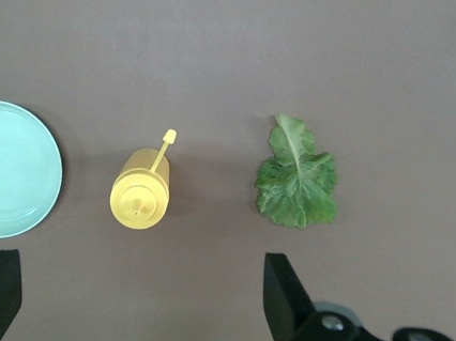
**How far is the yellow squeeze bottle in front of your fingers, counting only the direction they point, in cm? Roughly is fine.**
Roughly 26 cm.

**How far is the lettuce leaf beyond where the jaws currently end, along the gripper axis, in cm? Roughly is fine.**
Roughly 40 cm.

**Is the lettuce leaf further left than the gripper is? (Y/N)**
N.

**Is the gripper pointing at the yellow squeeze bottle tightly enough, meaning within 3 cm? (Y/N)**
N.

